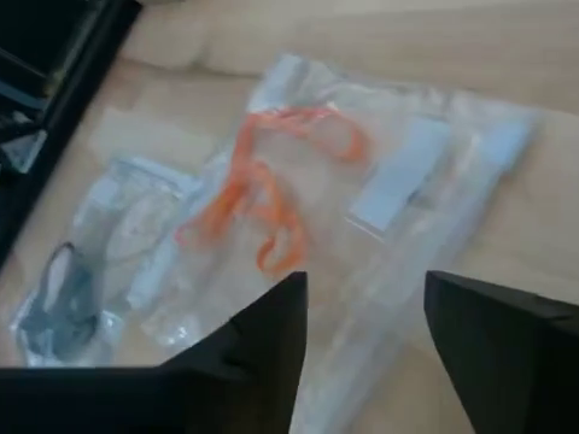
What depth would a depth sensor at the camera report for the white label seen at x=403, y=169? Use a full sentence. Relative to the camera, the white label seen at x=403, y=169 sits at a depth of 0.153 m.
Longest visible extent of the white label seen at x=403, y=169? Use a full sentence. Tip to tip, the white label seen at x=403, y=169 measures about 0.049 m.
